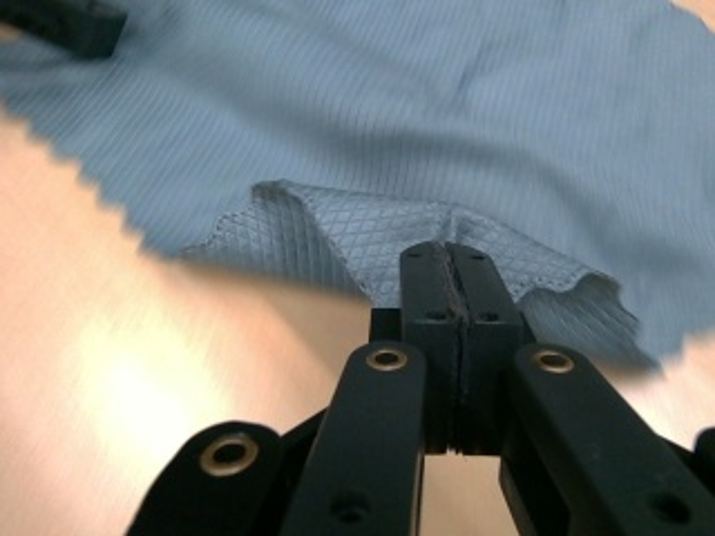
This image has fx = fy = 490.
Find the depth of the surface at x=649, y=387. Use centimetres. 13.2 centimetres.
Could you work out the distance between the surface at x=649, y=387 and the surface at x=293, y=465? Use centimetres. 11.6 centimetres.
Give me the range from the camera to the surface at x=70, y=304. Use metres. 0.156 metres.
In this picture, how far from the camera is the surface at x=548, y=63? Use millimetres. 185 millimetres.
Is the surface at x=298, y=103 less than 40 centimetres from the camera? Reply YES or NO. YES.
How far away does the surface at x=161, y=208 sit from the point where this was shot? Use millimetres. 168 millimetres.
